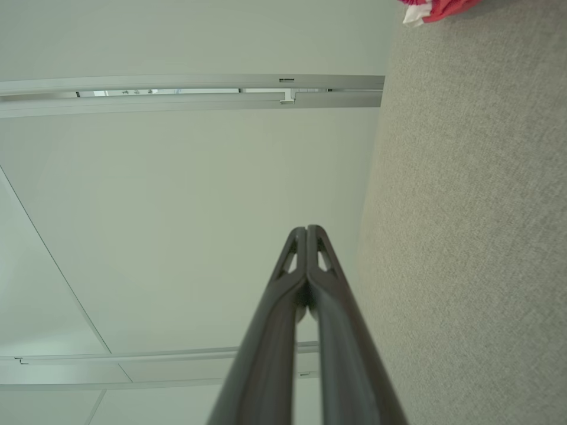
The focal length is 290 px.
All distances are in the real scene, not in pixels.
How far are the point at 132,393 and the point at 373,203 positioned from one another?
1195mm

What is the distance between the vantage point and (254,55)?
62.8 cm

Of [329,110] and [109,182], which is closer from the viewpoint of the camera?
[329,110]

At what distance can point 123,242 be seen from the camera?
82.4 cm

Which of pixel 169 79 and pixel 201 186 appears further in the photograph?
pixel 201 186

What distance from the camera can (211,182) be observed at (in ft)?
2.458

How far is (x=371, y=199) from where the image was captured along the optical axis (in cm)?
41.6

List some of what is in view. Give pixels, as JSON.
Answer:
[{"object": "garment", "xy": [439, 9]}]

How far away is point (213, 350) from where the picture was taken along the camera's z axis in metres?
1.063

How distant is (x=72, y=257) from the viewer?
0.844 metres

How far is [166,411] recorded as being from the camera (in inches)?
40.26

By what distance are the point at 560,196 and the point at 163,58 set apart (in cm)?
71.2

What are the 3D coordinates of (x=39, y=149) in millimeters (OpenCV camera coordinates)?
(-572, -149, 686)

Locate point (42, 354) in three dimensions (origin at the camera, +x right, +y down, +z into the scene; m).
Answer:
(-0.882, 0.520, 1.057)

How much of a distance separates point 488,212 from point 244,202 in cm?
66.0

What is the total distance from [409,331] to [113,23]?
2.488 feet

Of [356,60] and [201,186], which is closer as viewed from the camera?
[356,60]

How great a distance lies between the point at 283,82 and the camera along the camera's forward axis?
2.120ft
